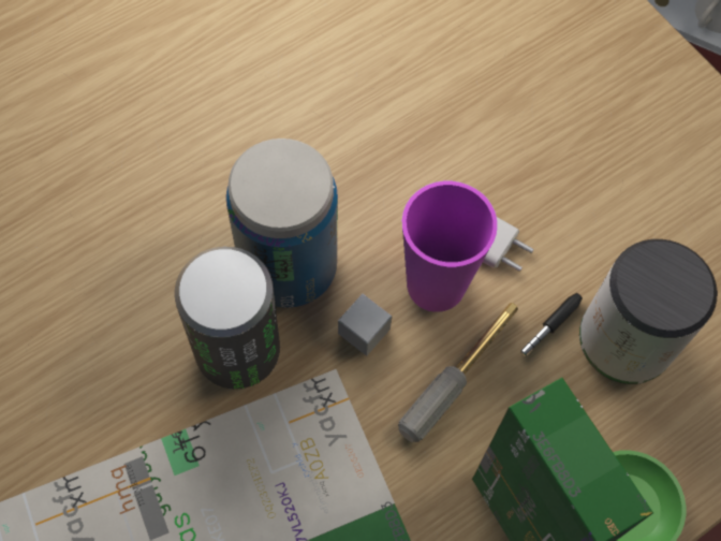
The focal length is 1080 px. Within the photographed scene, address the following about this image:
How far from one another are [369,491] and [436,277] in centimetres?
16.5

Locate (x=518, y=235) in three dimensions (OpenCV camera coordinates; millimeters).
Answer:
(128, -28, 881)

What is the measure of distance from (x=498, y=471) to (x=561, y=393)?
0.108 meters

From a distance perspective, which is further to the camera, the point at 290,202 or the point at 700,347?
the point at 700,347

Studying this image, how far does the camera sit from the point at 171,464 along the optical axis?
79.8 centimetres

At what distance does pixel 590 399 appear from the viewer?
82.6 cm

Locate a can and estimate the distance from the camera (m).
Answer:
(229,316), 0.716 m

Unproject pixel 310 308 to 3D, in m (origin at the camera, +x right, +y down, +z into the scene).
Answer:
(-0.039, 0.030, 0.851)

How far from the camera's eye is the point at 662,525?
2.568ft

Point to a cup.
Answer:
(447, 237)

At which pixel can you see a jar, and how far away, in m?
(287,217), 0.729 m

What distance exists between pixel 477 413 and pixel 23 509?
0.342 m

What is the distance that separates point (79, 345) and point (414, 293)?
0.262 meters

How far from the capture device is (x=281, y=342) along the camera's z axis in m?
0.839

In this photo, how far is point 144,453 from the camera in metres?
0.801

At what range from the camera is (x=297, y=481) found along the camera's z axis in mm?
795

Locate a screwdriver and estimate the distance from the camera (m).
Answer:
(447, 385), 0.806 m

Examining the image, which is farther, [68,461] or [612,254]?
[612,254]

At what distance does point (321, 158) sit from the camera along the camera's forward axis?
74.8 centimetres

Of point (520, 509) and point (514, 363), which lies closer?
point (520, 509)

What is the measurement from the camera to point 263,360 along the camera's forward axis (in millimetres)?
786
